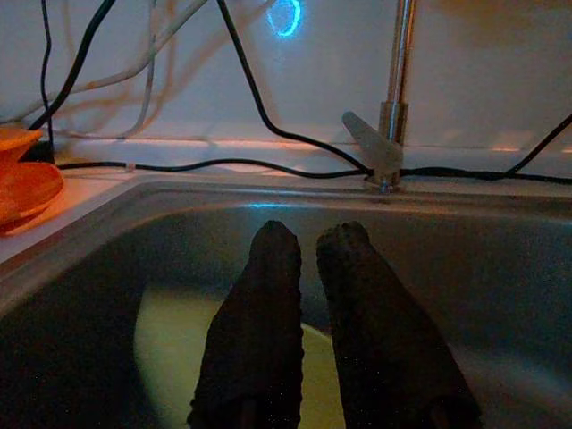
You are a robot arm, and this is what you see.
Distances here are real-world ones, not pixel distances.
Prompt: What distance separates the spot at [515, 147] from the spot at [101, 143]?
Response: 48.6cm.

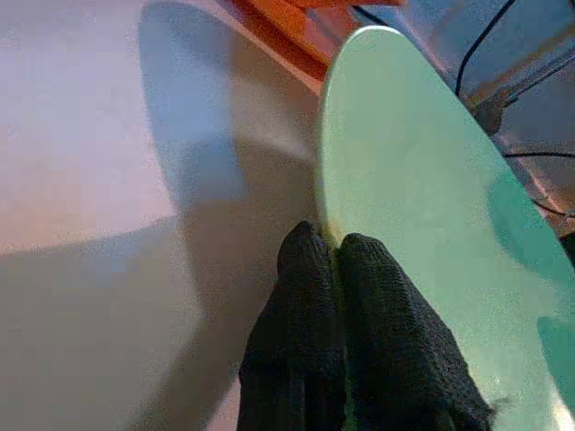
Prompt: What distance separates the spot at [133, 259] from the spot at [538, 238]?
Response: 22.8cm.

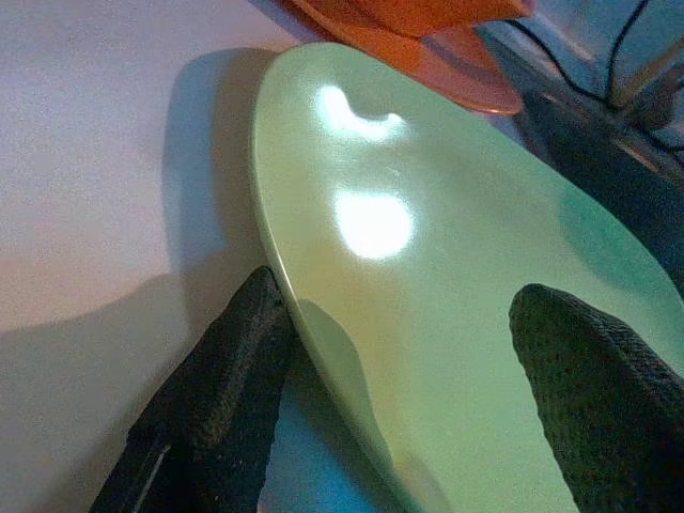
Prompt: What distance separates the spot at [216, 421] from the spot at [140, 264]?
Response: 5.1cm.

